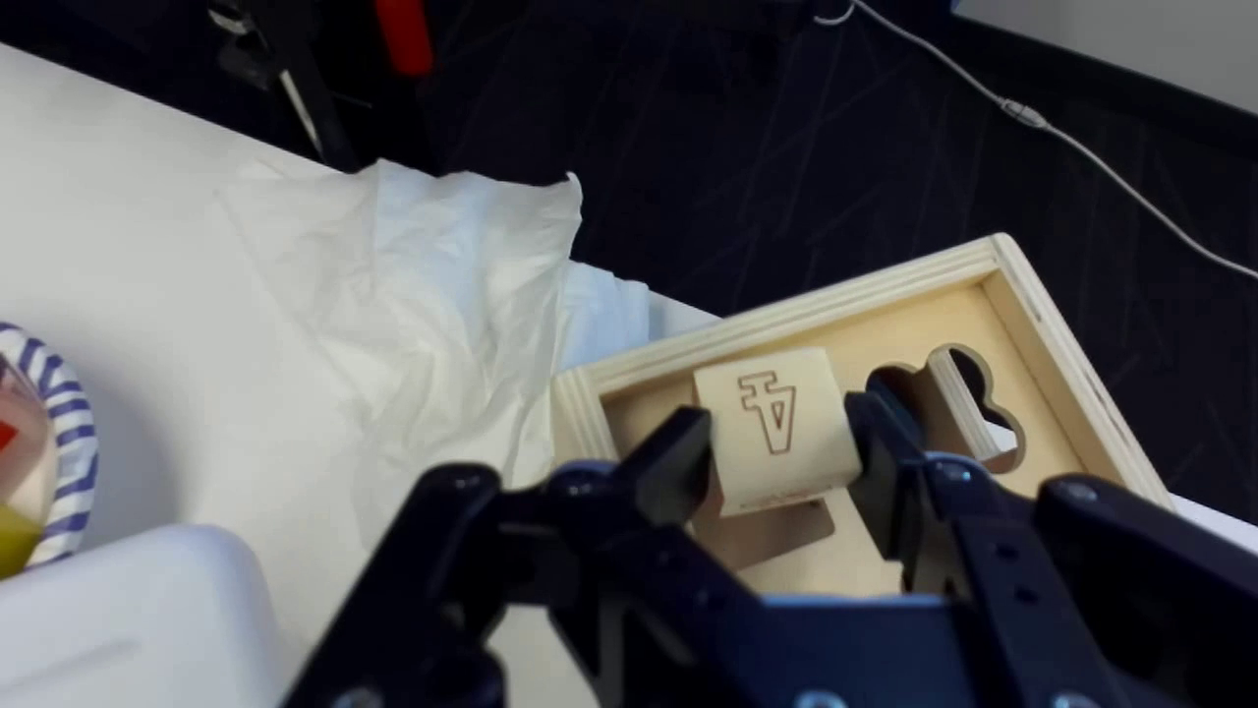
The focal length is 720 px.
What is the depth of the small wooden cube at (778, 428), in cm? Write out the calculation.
Physical span: about 3.4 cm
Edge pixels: (763, 355), (794, 504)
Apparent span = sqrt((794 - 763)^2 + (504 - 355)^2) = 152 px
Depth = focal length * physical span / apparent span = 720 * 3.4 / 152 = 16.1 cm
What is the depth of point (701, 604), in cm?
8.8
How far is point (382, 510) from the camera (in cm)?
27.0
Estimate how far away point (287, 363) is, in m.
0.327
